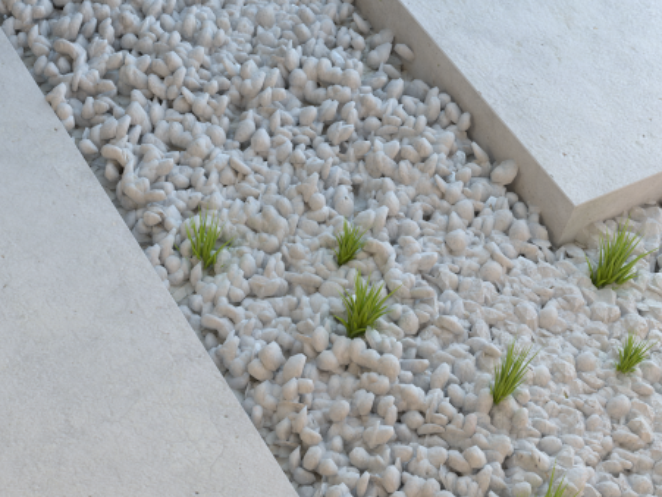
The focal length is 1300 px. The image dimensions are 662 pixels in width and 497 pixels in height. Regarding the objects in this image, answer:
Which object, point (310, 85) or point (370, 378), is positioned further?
point (310, 85)

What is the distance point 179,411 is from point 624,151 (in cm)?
97

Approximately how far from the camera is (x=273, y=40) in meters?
2.64

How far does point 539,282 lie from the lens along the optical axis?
2.34 metres

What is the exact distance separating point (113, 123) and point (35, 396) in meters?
0.60

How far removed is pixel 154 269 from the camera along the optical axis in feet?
7.35

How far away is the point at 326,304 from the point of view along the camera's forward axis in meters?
2.24

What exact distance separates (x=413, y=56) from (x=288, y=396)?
0.86 metres

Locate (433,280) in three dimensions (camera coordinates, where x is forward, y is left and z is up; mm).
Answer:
(2318, -178, -59)

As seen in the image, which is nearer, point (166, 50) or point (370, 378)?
point (370, 378)

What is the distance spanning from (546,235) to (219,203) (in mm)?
591

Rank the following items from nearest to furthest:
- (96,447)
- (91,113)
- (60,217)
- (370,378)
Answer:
(96,447), (370,378), (60,217), (91,113)

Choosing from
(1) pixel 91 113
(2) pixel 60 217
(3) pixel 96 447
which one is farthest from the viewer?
(1) pixel 91 113

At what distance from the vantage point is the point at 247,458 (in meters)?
2.00

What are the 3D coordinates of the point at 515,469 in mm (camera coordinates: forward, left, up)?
(2071, -294, -351)

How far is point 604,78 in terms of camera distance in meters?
2.58

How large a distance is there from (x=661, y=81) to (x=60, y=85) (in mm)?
1123

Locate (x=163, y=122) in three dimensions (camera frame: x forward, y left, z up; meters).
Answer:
(2.46, 0.31, 0.23)

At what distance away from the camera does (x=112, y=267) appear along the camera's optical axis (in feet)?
7.22

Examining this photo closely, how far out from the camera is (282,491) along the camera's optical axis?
1.97 metres

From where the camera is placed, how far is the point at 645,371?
2.25m

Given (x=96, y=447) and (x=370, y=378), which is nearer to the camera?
(x=96, y=447)

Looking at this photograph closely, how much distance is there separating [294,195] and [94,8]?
580mm
